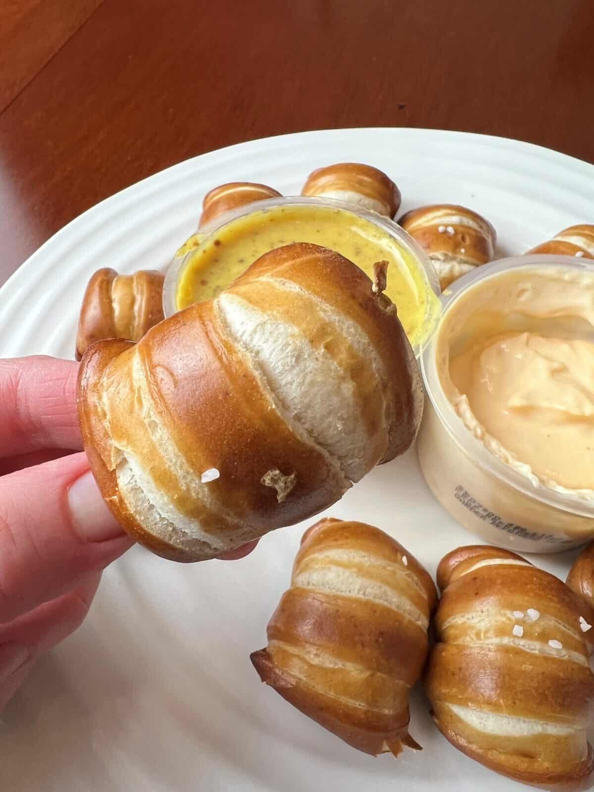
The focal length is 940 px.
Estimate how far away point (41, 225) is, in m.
0.262
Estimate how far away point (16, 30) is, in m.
0.308
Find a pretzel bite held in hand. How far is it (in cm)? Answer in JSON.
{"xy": [249, 405], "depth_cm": 12.4}
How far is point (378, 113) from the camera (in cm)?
28.8
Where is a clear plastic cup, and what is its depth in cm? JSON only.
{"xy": [327, 203], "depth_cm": 24.0}
